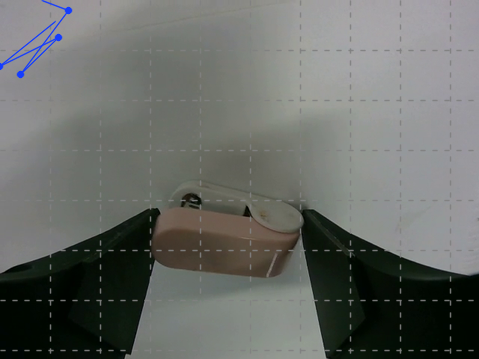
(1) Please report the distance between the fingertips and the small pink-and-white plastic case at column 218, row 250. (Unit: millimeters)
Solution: 30mm
